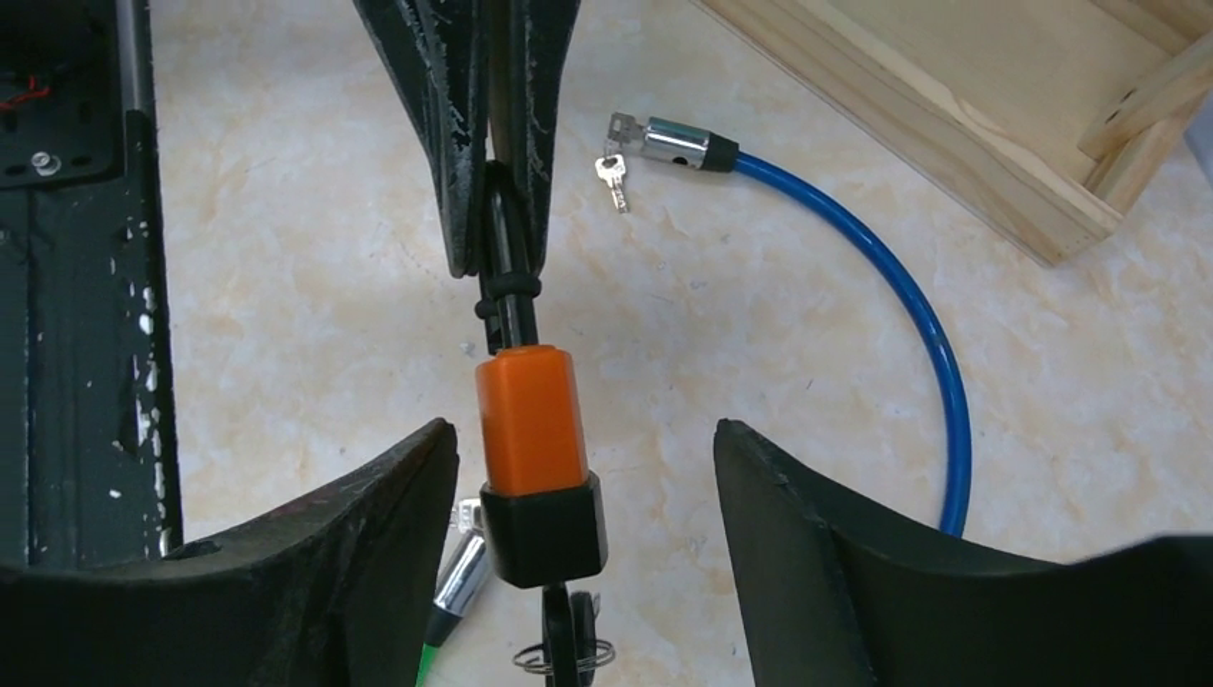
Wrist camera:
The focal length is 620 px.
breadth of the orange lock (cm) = 2.0
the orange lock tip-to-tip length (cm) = 2.9
